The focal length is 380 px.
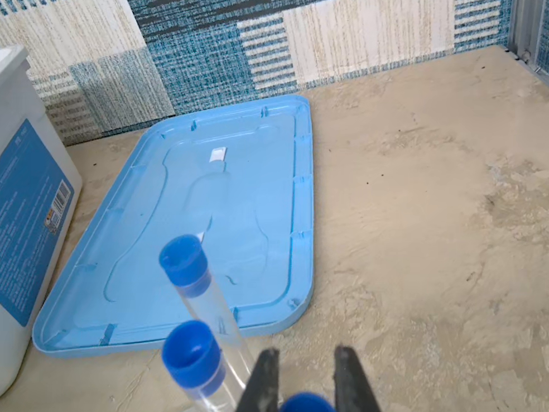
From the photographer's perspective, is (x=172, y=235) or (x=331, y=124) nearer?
(x=172, y=235)

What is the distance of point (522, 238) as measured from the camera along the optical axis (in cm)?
29.7

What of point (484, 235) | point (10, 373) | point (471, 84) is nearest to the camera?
point (484, 235)

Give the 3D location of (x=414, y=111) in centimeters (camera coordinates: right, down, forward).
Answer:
(17.7, -11.2, 45.2)

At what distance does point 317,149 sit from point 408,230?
15.9 cm

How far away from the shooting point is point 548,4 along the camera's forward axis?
47.4 cm

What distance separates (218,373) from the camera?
128 millimetres

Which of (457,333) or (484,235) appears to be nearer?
(457,333)

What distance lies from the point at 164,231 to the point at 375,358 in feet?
0.80

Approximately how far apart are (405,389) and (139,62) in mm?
549

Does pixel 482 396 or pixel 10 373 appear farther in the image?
pixel 10 373

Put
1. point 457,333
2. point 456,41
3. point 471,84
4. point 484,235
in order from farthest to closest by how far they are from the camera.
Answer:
point 456,41, point 471,84, point 484,235, point 457,333

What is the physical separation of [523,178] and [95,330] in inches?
15.93

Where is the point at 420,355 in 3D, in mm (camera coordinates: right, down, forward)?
(101, 94, 262)

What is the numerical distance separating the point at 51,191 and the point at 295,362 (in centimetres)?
32.7

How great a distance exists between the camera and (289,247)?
0.35 m

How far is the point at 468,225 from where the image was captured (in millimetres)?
319

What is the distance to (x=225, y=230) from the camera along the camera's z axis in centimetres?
38.8

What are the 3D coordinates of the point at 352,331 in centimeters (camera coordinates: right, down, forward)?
(5.9, 8.5, 28.7)

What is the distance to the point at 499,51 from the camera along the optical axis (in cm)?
49.7

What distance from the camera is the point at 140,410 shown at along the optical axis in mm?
295

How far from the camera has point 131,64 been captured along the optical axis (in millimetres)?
589

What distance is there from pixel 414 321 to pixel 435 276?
41 mm
